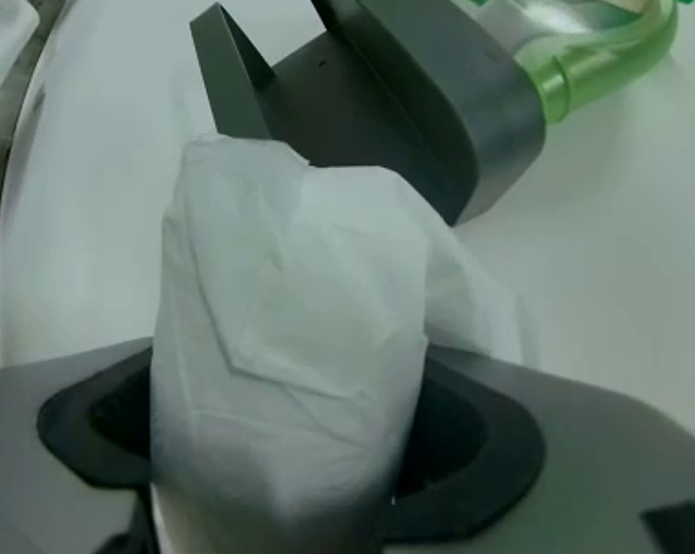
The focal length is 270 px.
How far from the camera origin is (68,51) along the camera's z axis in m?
0.346

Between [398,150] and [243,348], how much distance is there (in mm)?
131

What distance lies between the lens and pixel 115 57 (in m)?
0.249

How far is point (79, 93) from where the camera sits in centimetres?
28.0

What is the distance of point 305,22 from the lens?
162 millimetres

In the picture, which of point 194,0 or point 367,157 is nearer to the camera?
point 367,157

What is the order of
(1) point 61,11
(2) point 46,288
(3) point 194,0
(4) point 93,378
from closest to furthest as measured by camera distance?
1. (4) point 93,378
2. (3) point 194,0
3. (2) point 46,288
4. (1) point 61,11

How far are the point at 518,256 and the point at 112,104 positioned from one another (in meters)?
0.470

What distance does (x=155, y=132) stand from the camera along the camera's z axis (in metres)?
0.204

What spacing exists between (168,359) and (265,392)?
0.031 m

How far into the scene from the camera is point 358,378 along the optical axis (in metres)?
0.075

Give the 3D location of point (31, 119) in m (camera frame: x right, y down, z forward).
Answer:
(-0.909, -0.402, 0.378)

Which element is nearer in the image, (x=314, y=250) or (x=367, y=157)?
(x=314, y=250)

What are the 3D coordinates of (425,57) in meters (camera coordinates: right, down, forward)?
(0.023, -0.052, 0.055)

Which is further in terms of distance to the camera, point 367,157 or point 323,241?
point 367,157

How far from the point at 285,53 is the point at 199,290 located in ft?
0.674

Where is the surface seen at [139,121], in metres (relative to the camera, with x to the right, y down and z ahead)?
(-0.228, -0.165, 0.214)

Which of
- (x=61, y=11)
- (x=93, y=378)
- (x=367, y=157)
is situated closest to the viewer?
(x=93, y=378)

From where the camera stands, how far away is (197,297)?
70mm

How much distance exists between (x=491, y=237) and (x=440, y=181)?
0.126 feet

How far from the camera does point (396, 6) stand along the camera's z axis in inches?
2.15

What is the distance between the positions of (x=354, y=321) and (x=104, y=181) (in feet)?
1.115

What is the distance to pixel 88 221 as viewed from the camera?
0.767 feet
